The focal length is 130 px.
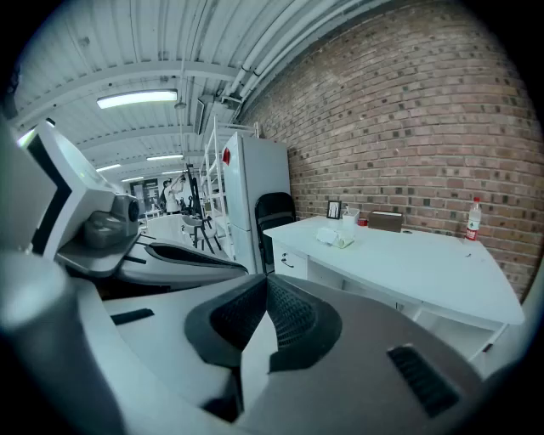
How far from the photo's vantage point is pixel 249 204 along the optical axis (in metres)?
1.06

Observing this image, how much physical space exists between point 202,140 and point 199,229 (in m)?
3.23

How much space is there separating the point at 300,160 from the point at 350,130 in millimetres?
551

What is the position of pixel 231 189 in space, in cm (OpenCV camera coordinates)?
(-38.9, -24.1, 123.1)

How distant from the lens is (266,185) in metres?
1.14

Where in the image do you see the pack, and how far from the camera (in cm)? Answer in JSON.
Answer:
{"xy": [336, 239], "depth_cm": 50.6}

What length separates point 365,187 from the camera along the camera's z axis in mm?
763

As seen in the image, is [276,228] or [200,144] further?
[200,144]

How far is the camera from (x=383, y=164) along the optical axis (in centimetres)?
62.9

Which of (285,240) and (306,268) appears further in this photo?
(285,240)

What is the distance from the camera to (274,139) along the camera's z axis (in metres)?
1.48

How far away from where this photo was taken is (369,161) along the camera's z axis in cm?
70.4

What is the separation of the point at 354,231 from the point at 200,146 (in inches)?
193.21

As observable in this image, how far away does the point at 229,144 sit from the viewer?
1065 mm

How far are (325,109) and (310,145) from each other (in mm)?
350

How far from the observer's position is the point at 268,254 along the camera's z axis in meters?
1.09

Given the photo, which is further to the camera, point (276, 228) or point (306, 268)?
point (276, 228)

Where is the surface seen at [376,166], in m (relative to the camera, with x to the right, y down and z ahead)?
(0.694, -0.314, 0.668)
